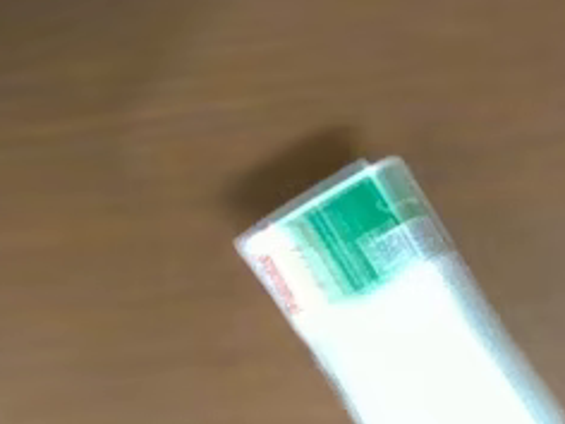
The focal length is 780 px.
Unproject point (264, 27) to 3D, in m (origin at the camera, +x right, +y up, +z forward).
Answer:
(-0.007, 0.068, 0.289)

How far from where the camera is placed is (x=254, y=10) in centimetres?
29.0

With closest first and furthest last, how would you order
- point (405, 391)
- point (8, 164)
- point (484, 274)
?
1. point (405, 391)
2. point (484, 274)
3. point (8, 164)

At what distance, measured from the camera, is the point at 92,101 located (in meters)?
0.293

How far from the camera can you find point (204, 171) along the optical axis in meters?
0.286

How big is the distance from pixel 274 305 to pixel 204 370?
0.112ft

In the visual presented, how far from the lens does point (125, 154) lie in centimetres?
29.0

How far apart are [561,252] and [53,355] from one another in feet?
0.608

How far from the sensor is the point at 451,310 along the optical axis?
0.239 meters

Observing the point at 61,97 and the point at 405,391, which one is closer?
the point at 405,391

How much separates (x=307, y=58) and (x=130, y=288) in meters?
0.106

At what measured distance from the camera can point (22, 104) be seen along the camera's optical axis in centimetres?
29.6

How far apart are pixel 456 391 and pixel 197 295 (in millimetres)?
98

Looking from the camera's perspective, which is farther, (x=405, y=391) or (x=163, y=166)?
(x=163, y=166)

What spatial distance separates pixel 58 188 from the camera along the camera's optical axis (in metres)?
0.291

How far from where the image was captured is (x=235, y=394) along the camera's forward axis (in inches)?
10.87

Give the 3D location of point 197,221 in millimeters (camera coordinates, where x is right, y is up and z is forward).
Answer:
(-31, -4, 284)

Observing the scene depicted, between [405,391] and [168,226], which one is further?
[168,226]

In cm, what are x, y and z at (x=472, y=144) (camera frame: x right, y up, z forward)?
(6.7, 2.4, 27.6)

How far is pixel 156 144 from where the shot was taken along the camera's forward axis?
0.289 metres

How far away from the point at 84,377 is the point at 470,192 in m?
0.154

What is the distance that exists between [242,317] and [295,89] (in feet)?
0.278

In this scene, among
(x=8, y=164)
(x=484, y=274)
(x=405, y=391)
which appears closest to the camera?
(x=405, y=391)
